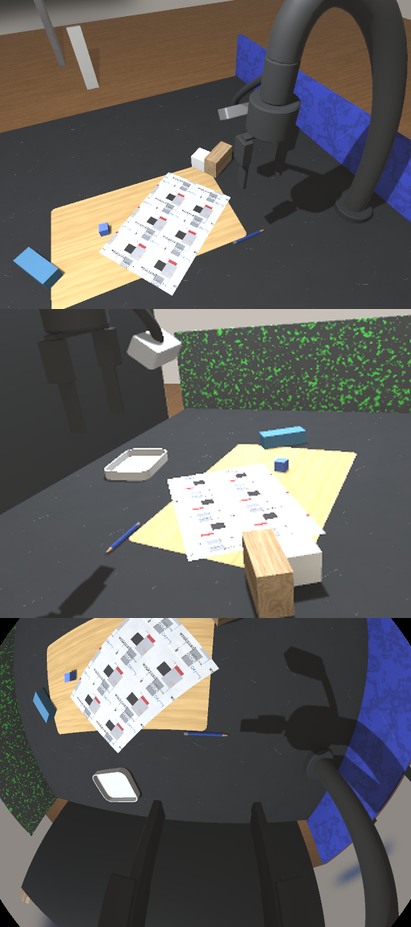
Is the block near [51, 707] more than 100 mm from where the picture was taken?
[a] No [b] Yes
b
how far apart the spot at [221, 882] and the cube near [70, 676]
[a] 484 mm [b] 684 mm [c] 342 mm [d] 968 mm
b
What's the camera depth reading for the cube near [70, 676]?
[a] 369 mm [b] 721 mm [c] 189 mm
c
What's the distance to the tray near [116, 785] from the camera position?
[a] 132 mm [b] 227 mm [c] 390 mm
c
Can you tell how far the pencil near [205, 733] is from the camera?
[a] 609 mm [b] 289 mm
b
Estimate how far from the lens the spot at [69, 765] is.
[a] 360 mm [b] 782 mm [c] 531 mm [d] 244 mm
a
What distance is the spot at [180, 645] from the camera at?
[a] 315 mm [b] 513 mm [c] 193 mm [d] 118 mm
c
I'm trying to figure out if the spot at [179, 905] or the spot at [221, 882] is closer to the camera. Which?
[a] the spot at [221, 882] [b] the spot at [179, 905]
b
